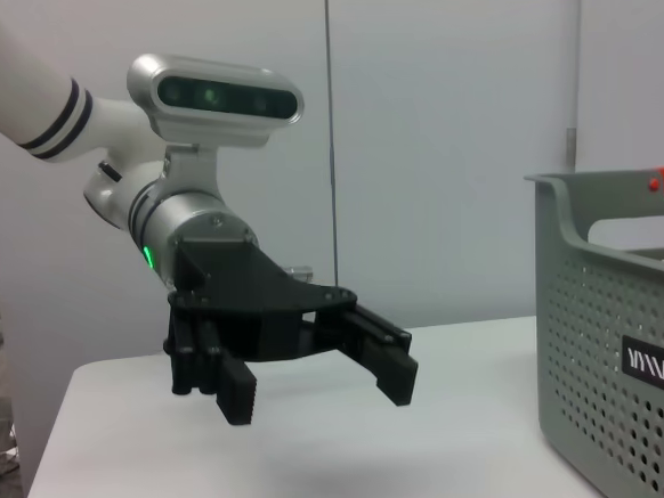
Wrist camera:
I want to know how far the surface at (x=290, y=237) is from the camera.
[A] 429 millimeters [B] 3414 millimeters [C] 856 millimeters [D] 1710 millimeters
[C]
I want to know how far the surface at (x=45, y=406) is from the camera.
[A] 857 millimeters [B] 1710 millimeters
[A]
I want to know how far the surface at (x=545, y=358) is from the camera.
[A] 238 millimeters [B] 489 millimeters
[B]
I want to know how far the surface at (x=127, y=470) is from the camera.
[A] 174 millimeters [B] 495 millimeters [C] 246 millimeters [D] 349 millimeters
[B]
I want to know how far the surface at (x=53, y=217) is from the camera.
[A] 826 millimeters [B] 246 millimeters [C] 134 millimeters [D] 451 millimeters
[A]
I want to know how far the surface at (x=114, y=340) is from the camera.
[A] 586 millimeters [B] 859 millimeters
[B]
